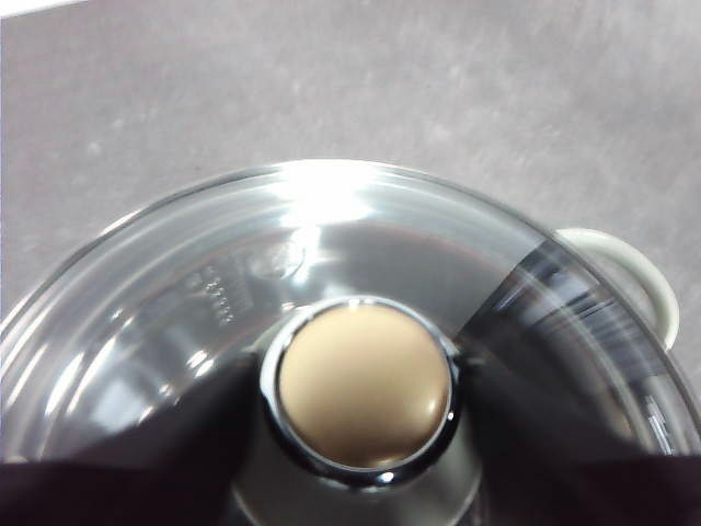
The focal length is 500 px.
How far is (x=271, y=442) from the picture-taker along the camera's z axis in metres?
0.113

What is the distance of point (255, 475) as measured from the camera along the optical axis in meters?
0.116

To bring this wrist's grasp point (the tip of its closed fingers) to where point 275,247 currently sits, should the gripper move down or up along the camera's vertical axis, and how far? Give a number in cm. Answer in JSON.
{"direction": "up", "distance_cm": 3.4}

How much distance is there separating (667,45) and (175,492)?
607mm

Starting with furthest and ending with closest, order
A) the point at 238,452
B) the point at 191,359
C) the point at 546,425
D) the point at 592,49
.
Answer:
the point at 592,49 > the point at 191,359 > the point at 238,452 > the point at 546,425

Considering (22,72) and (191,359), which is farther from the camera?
(22,72)

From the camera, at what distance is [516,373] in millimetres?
185

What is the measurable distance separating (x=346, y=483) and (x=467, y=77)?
17.29 inches

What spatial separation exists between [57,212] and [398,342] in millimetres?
351

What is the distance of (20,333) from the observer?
16.9cm

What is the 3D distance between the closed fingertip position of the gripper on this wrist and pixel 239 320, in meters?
0.087

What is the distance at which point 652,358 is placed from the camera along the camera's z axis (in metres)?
0.169

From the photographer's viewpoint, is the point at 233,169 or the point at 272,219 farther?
the point at 233,169

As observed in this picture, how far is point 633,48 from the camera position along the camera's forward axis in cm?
50.3

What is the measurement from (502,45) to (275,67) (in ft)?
0.740

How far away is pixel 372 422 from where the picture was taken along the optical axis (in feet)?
0.345

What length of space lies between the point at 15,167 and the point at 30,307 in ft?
0.943

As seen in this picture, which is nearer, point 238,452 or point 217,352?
point 238,452

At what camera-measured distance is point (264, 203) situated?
207 mm

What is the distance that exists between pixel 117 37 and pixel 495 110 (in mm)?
368

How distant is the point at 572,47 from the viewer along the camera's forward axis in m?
0.500

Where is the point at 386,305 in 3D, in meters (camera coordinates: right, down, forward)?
(0.007, 0.011, 0.129)

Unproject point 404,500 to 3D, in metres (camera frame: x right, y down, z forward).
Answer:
(0.010, 0.053, 0.111)

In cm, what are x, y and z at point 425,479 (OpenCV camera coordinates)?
(1.5, 4.8, 11.2)

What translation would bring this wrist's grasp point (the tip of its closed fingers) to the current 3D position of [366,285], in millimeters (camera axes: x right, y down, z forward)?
(3, -17, 83)

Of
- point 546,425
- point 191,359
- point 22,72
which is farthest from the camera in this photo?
point 22,72

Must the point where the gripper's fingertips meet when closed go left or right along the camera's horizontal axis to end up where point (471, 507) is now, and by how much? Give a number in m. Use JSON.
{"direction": "right", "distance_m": 0.027}
